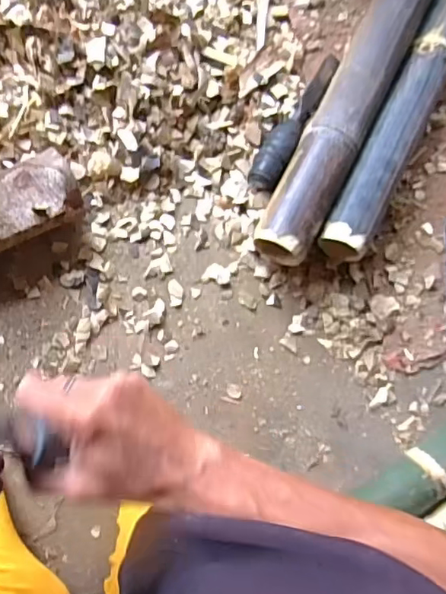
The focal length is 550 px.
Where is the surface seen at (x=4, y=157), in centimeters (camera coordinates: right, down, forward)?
(-23.9, -15.2, 57.5)

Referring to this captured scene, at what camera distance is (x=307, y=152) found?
620 mm

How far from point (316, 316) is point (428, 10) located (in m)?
0.375

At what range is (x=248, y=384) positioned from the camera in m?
0.633

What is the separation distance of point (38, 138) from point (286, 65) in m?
0.304

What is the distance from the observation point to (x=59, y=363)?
1.877ft

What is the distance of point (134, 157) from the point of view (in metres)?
0.599

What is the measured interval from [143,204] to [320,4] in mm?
333

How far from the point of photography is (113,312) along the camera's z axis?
0.596 m

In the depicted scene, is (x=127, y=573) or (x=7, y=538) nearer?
(x=127, y=573)

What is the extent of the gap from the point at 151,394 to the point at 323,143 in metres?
0.373

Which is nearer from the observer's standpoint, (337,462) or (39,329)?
(39,329)

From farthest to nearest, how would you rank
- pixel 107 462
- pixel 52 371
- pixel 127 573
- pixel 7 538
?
pixel 52 371 → pixel 7 538 → pixel 127 573 → pixel 107 462

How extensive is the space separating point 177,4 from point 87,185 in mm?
234

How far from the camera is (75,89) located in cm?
58.7

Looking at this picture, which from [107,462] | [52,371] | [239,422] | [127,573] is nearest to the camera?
[107,462]

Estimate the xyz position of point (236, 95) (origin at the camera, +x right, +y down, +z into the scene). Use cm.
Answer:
(1.1, -23.0, 64.6)

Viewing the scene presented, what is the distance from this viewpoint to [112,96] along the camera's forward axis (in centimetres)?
58.8

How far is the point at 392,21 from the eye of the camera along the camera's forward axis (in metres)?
0.661

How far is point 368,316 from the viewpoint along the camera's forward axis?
26.44 inches

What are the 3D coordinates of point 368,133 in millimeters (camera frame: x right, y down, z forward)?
(155, -179, 645)

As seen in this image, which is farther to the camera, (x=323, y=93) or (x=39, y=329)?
(x=323, y=93)

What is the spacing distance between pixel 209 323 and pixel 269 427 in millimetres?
136
